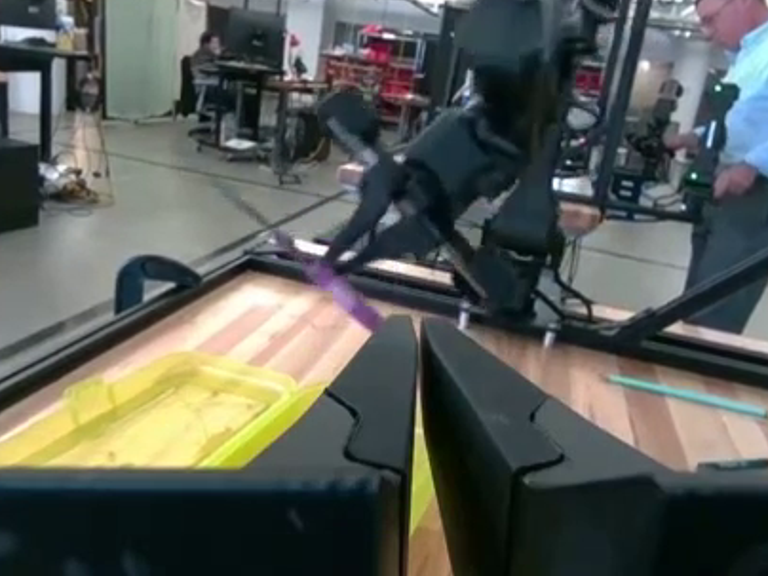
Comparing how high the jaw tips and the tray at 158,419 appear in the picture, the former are higher.
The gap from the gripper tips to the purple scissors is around 347 mm.
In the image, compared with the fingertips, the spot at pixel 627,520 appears lower.
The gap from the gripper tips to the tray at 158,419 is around 448 mm.
